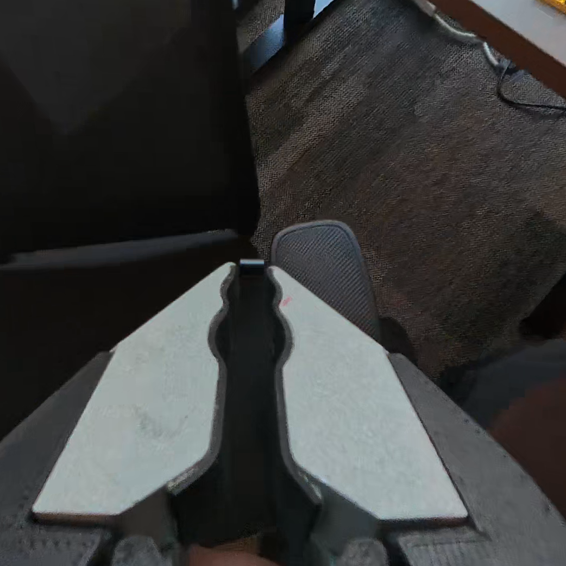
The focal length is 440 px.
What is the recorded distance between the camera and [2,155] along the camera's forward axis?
0.455m

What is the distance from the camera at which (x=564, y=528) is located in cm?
6.3

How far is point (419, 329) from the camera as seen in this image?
3.691 ft

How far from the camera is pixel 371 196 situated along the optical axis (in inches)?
47.96

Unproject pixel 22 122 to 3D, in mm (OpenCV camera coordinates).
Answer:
(-260, -157, 430)

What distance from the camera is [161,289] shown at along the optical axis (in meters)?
0.668

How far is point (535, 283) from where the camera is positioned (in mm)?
1168

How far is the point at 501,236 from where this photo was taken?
120.0 centimetres

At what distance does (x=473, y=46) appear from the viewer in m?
1.352

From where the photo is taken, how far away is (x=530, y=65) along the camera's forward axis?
0.541 m

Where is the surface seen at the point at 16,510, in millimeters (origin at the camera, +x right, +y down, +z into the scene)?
(-40, 34, 60)
